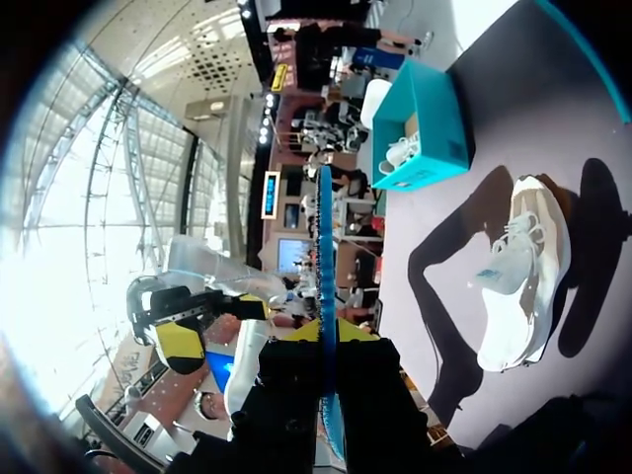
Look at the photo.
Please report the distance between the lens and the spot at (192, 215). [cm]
Approx. 516.2 cm
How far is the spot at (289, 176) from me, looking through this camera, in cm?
Approx. 674.7 cm
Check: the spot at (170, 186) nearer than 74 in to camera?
Nope
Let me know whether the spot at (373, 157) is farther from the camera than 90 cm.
Nope
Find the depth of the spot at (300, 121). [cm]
Approx. 428.2 cm
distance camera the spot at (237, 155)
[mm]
Approx. 5407 mm
